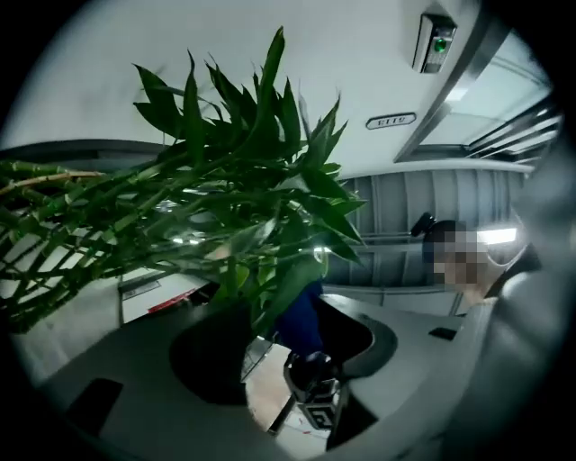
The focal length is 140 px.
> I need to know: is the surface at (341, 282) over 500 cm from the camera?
No
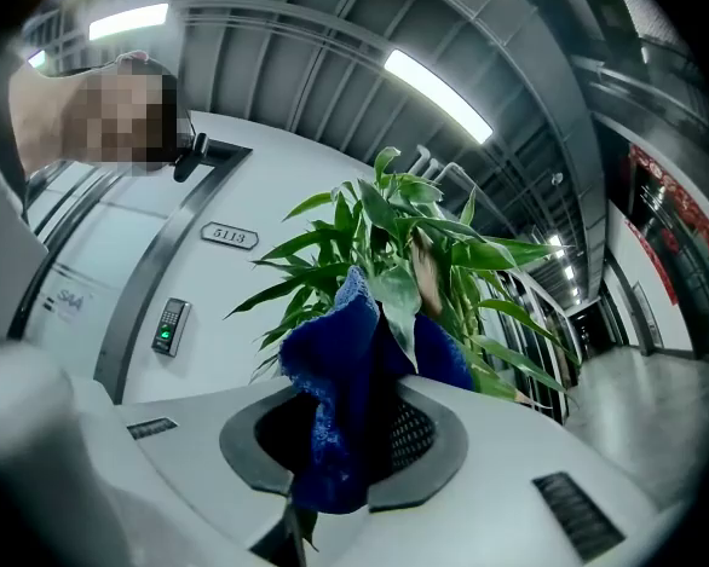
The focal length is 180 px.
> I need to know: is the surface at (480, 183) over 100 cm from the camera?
Yes
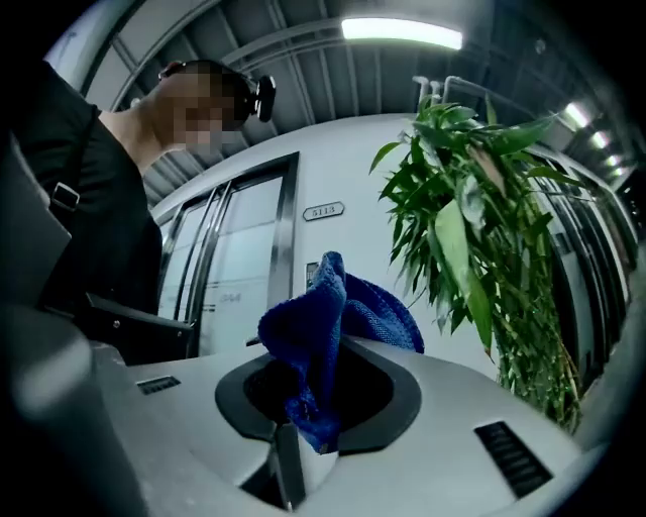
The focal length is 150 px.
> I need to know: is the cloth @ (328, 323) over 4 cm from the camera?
Yes
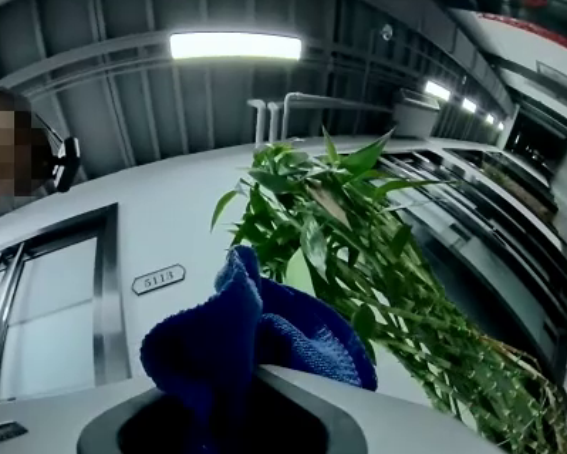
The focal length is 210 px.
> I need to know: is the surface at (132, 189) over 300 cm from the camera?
No
